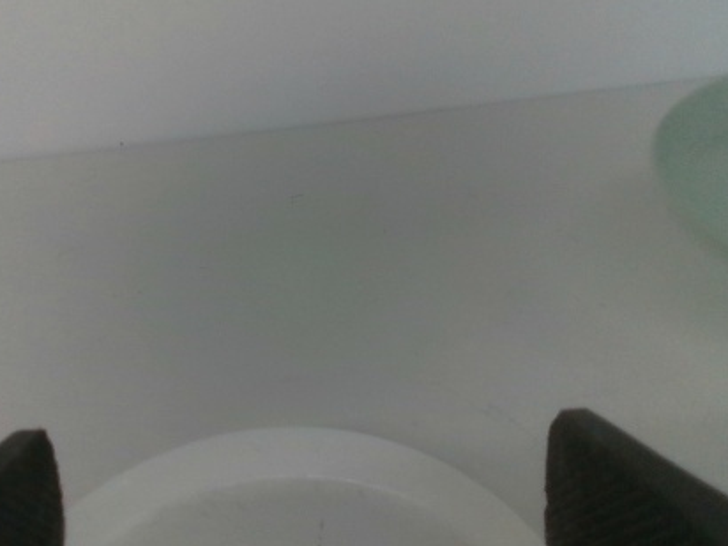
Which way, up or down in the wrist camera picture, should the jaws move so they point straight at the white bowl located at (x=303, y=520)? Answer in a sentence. In my own camera frame, to point at the white bowl located at (x=303, y=520) I have to go down.
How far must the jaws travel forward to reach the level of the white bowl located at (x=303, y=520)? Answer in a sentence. The axial distance from the jaws to the white bowl located at (x=303, y=520) is 15.1 cm.
